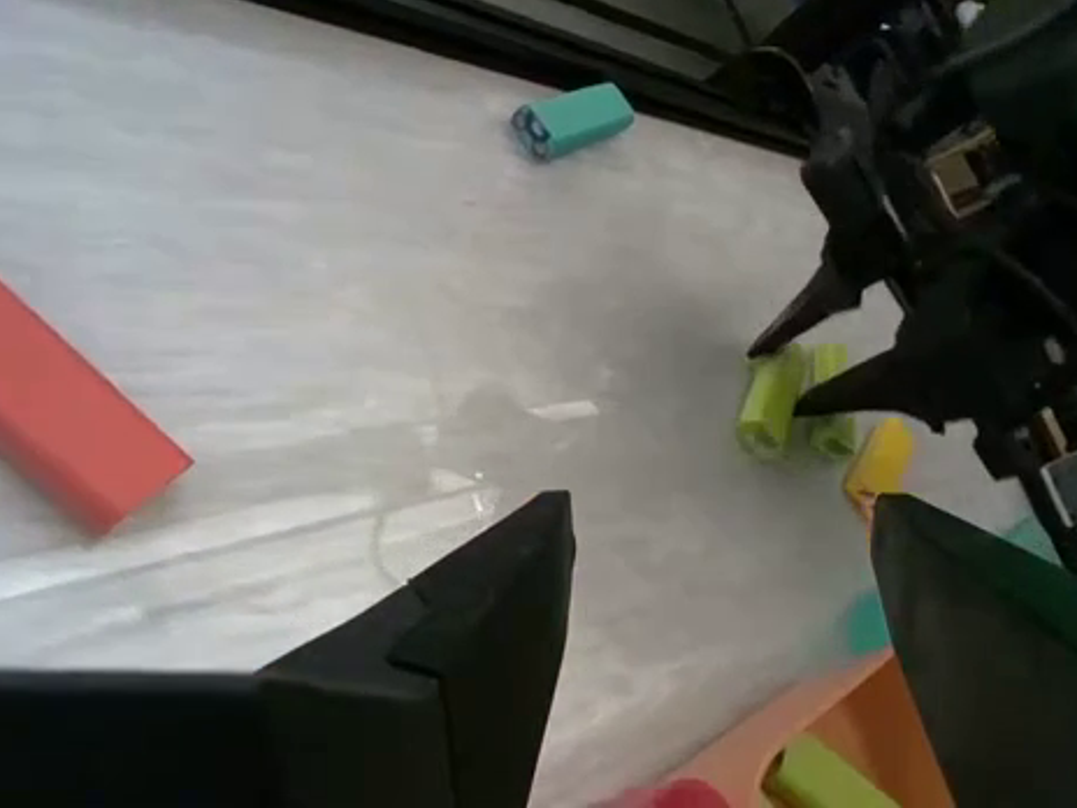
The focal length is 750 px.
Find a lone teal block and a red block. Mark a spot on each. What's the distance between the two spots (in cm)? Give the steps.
Lone teal block: pixel (574, 124), depth: about 35.1 cm
Red block: pixel (24, 379), depth: about 17.1 cm
Offset across the image: about 16.8 cm
Depth offset = 35.1 - 17.1 = 18.0 cm
Total distance = sqrt(offset across the image^2 + depth offset^2) = sqrt(16.8^2 + 18.0^2) = 24.6 cm
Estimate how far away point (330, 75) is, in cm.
28.5
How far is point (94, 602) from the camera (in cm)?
17.4
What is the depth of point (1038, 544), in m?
0.560
